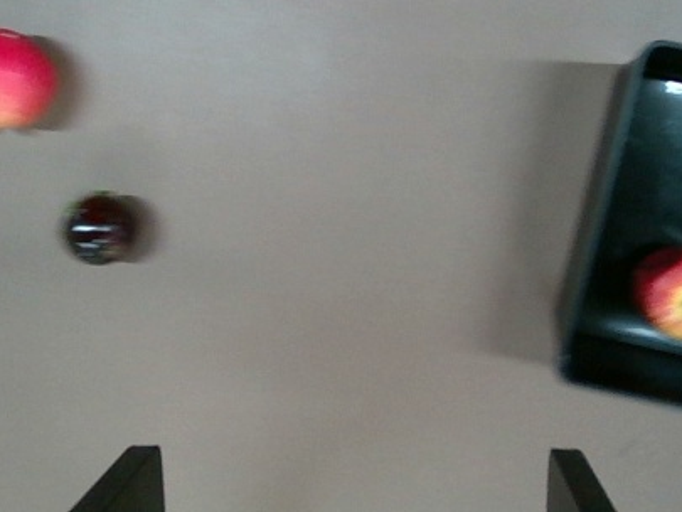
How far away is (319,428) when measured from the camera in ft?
2.03

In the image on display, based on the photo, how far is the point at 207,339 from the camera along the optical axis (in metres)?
0.62

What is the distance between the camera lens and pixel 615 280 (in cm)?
53.2

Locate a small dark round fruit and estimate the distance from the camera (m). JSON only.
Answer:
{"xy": [101, 229], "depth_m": 0.561}

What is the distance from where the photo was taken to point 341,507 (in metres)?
0.63

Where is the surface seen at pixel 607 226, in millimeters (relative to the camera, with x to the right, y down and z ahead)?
(220, -24, 523)

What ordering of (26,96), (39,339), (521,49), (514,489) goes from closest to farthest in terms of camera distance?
(521,49) → (26,96) → (514,489) → (39,339)

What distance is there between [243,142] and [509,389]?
0.32 m

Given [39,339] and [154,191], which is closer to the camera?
[154,191]

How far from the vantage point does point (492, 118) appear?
52.1 cm

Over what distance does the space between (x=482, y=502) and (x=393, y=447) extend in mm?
98

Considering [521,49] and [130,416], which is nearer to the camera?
[521,49]

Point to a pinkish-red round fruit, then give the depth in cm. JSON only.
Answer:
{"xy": [0, 78], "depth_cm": 52.9}

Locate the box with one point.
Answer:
[605, 221]

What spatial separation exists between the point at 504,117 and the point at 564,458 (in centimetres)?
41.8

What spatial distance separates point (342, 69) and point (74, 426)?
43.7 centimetres

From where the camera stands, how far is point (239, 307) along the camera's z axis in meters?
0.60

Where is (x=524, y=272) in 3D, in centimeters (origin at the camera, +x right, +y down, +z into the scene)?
(15.6, 1.4, 54.6)

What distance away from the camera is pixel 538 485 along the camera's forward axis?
23.15 inches

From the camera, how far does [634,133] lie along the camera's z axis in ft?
1.65
